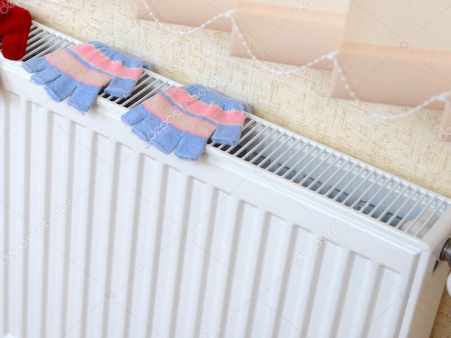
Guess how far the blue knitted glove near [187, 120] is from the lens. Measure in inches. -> About 50.5 in.
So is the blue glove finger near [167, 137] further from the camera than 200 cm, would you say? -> No.
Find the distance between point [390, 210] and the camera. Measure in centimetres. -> About 122.2 cm.
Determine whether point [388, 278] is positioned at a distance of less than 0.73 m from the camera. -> No.
